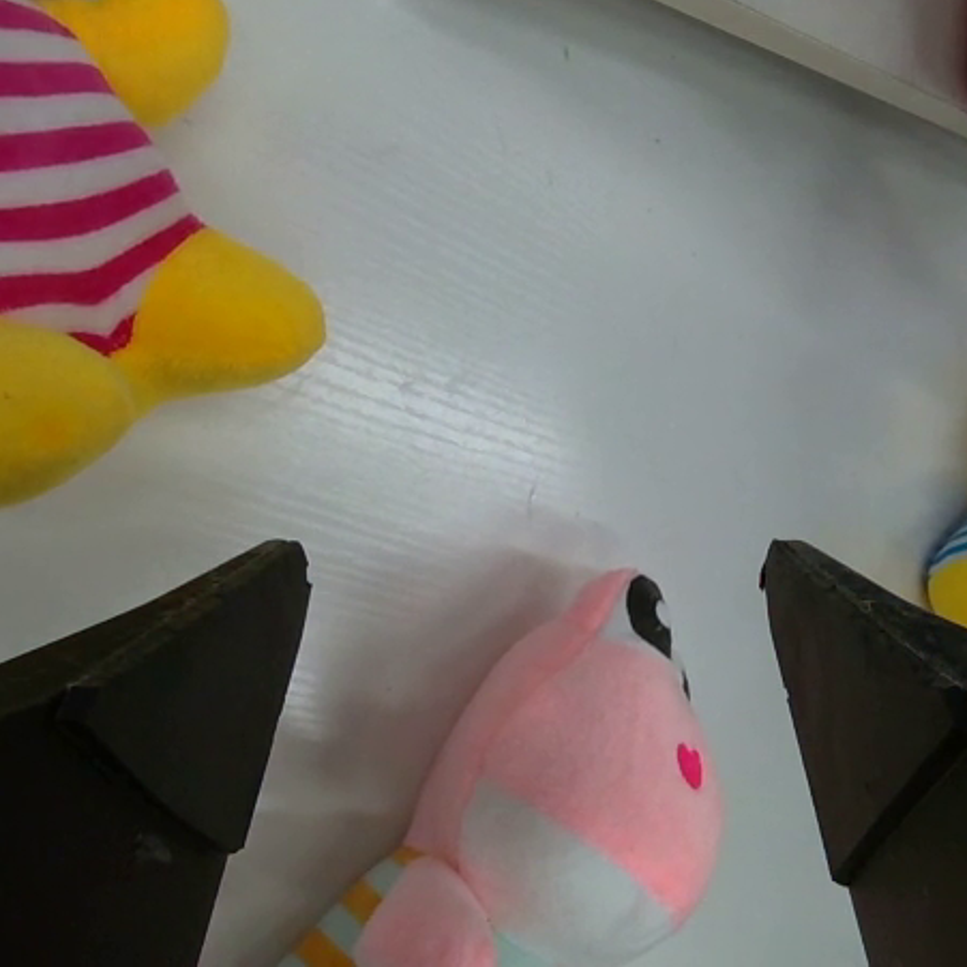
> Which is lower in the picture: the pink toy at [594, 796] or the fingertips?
The pink toy at [594, 796]
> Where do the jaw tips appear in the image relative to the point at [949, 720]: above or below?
Above
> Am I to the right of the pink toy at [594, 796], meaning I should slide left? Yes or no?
No
